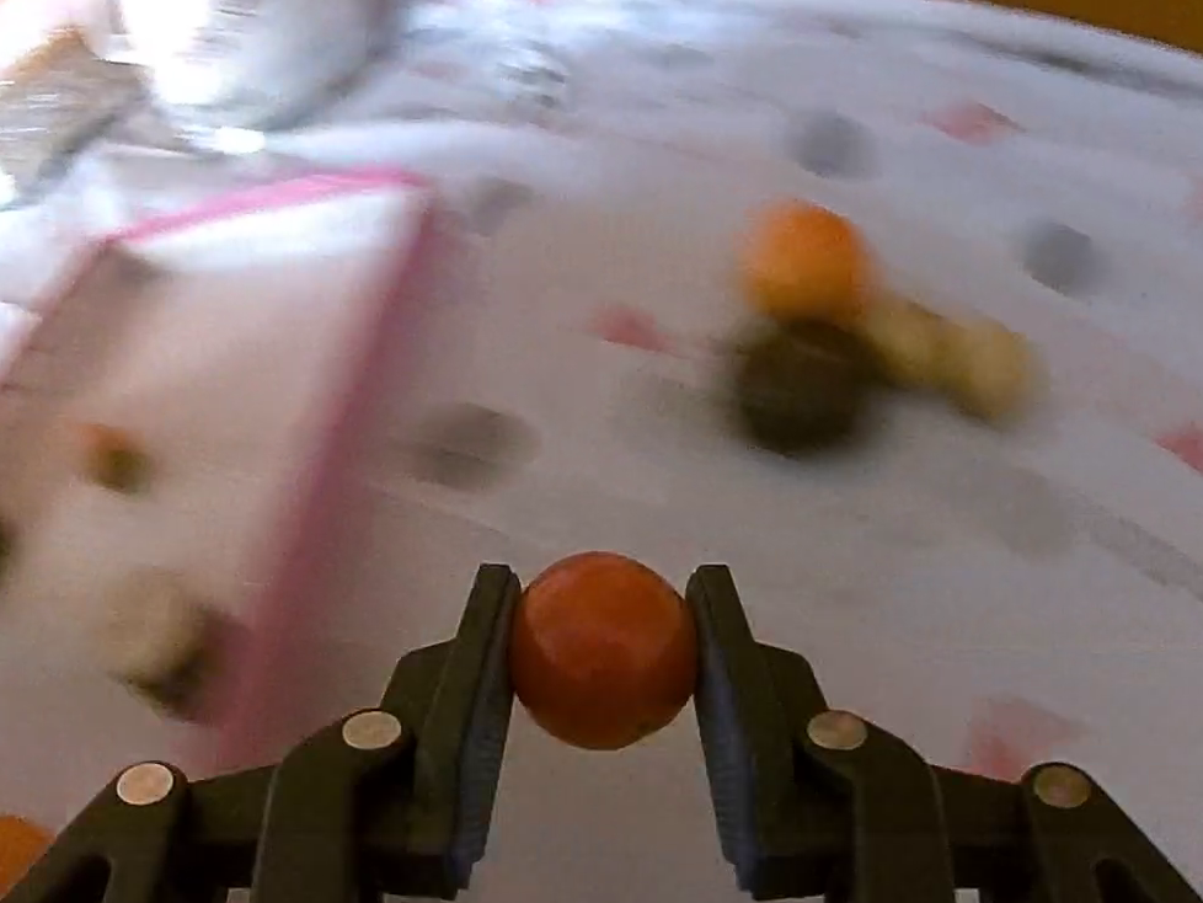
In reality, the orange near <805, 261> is 3.7 centimetres wide.
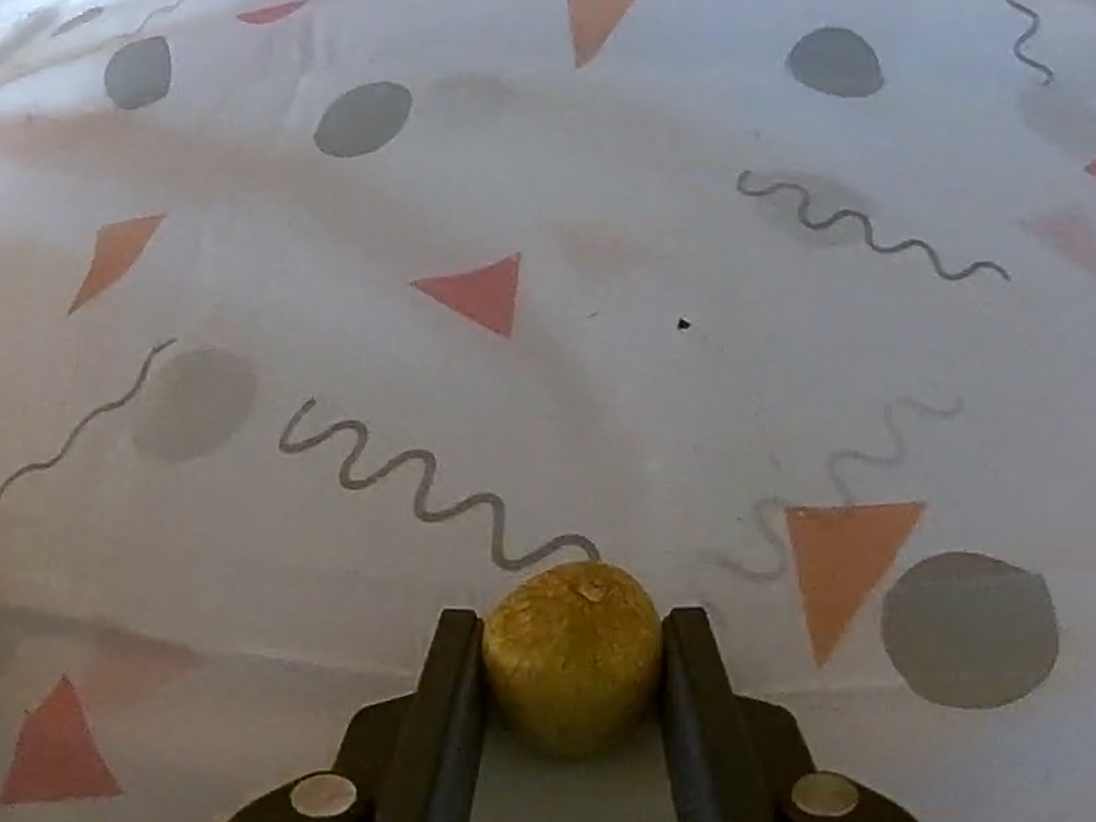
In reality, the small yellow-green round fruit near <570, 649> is 2.3 centimetres wide.
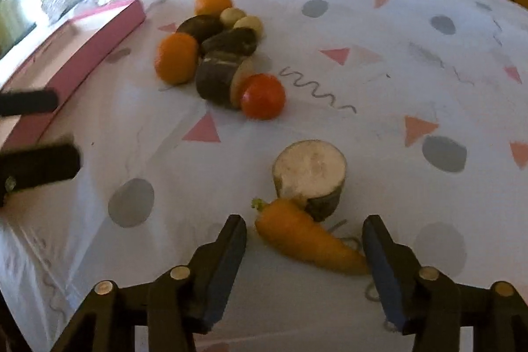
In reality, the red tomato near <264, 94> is 2.6 centimetres wide.
